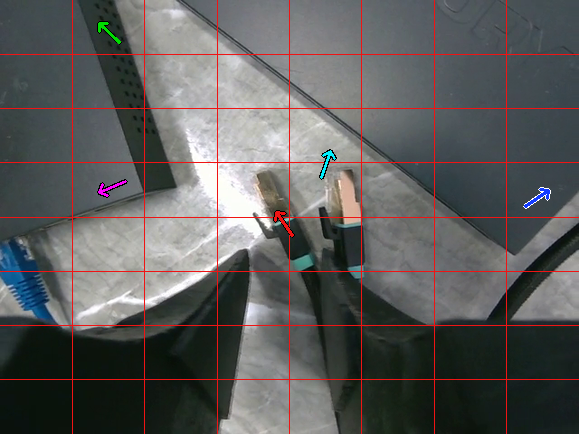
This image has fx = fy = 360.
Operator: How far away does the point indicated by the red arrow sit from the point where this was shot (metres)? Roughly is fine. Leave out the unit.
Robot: 0.15
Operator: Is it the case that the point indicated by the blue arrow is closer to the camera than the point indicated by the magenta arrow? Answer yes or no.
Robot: yes
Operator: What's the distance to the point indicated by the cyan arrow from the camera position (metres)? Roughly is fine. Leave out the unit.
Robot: 0.14
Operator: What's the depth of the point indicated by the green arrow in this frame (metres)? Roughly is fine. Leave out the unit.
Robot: 0.14
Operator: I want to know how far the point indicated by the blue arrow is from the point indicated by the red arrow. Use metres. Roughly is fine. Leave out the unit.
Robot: 0.09
